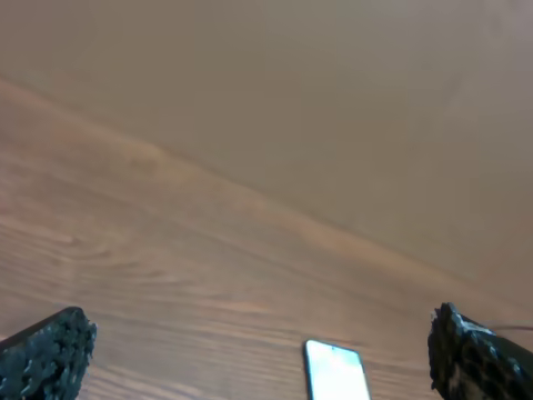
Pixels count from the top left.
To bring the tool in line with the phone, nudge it right.
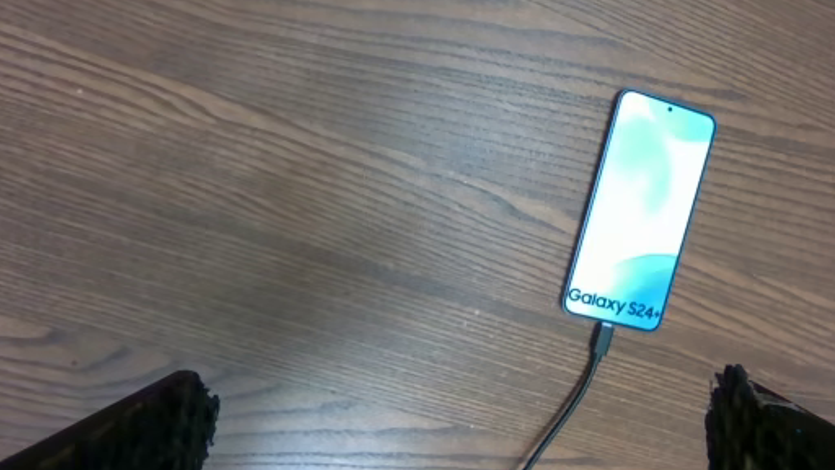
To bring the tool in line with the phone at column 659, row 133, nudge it right.
